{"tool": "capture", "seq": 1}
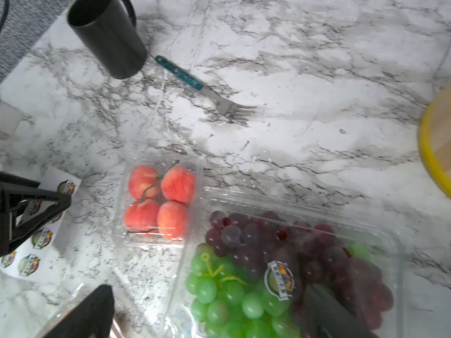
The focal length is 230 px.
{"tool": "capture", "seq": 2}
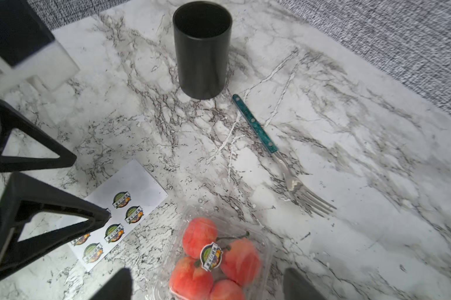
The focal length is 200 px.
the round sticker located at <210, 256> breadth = 2.4 centimeters.
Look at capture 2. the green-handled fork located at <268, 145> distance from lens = 29.2 centimeters.
